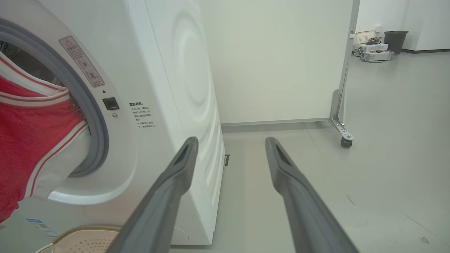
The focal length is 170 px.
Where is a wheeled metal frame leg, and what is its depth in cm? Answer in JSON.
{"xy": [347, 139], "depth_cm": 79.8}
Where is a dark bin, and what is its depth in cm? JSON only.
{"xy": [394, 36], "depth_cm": 253.4}
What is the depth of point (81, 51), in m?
0.258
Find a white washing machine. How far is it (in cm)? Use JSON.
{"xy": [138, 37], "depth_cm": 23.3}
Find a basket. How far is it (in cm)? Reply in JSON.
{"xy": [88, 239], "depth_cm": 49.2}
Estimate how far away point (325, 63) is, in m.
0.806
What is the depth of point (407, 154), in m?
0.727
